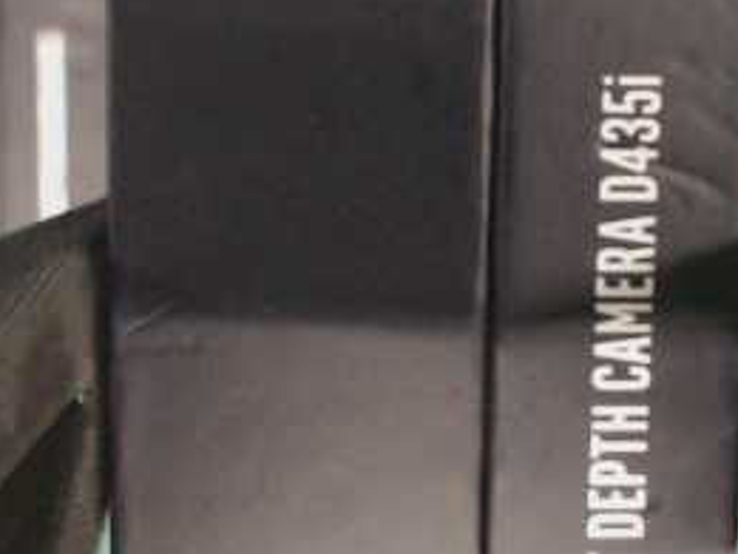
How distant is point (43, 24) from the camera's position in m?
0.349

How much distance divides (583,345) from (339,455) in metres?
0.020

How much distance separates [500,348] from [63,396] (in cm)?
3.2

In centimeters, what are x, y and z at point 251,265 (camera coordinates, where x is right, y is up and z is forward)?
(-0.8, 0.1, 13.4)

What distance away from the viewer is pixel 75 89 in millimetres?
353

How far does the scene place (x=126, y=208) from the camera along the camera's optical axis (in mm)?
132

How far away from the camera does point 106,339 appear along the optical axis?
0.462 feet

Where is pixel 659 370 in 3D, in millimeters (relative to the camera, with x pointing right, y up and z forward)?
(22, -7, 138)

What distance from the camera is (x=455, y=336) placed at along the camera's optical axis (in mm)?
136

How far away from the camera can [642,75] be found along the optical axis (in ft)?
0.424

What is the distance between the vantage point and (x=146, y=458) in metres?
0.138

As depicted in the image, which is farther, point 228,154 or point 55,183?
point 55,183

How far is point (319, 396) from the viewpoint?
13.8 centimetres

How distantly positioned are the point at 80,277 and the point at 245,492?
2.0cm

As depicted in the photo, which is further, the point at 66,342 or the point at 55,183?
the point at 55,183

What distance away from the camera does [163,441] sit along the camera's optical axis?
138mm

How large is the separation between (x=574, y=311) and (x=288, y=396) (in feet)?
0.073

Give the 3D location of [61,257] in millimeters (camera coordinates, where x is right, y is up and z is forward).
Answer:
(-22, 1, 135)

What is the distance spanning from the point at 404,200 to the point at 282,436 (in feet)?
0.068

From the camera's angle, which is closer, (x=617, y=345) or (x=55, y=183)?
(x=617, y=345)
